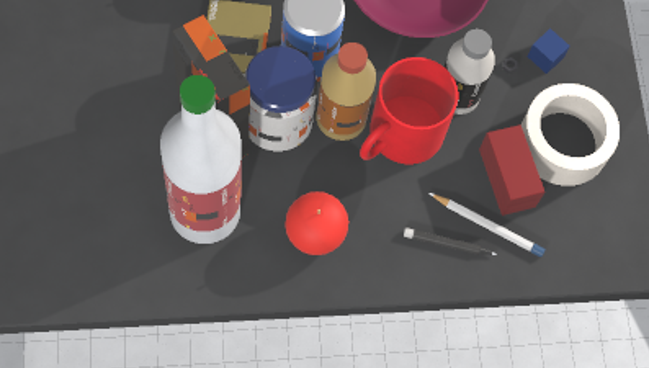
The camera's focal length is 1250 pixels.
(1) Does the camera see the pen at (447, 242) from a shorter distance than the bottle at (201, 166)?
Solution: No.
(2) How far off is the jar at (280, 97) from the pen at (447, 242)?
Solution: 0.24 m.
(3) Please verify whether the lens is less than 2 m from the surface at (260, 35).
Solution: Yes.
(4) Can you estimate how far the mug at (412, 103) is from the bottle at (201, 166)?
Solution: 0.34 m.
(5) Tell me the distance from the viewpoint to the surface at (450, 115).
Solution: 1.32 m.
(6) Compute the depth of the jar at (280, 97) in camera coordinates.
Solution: 1.29 m.
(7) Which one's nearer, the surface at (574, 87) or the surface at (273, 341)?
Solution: The surface at (574, 87).
